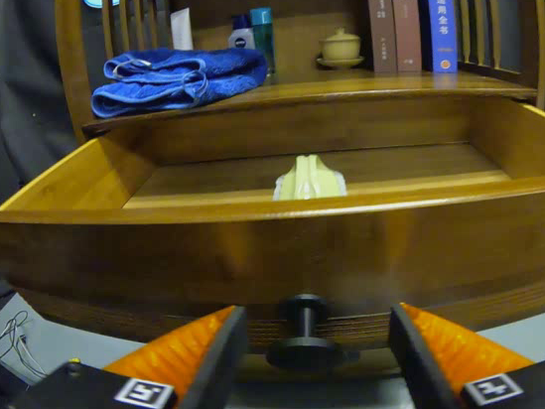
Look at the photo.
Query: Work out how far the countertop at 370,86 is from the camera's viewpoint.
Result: about 31.2cm
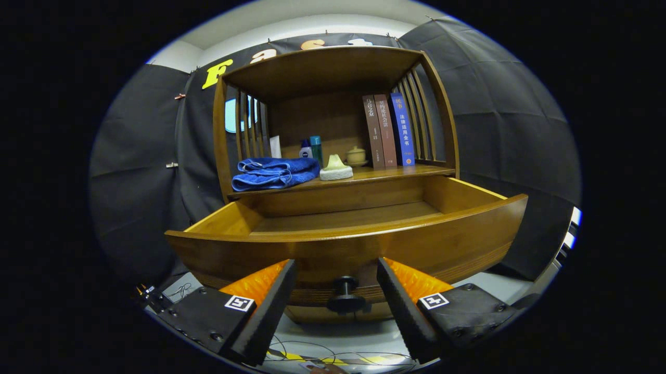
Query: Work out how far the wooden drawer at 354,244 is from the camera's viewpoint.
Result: about 13.5cm
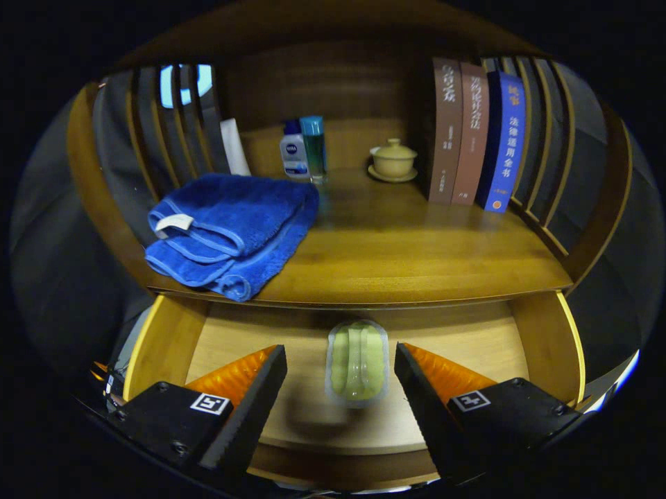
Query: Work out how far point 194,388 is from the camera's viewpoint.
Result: about 7.3cm
